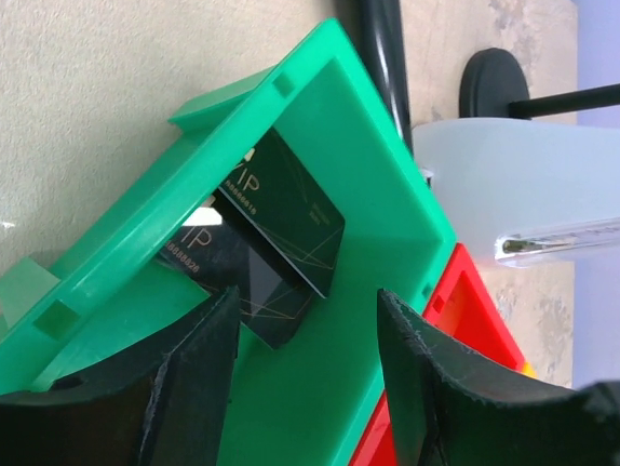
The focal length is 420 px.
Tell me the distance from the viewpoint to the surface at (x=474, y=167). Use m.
0.265

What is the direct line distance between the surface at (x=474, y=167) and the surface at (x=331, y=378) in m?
0.167

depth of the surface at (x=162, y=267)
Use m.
0.188

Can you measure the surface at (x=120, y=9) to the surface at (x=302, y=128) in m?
0.088

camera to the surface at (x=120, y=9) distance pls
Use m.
0.173

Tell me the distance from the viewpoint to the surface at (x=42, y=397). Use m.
0.060

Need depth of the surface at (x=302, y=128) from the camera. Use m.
0.186

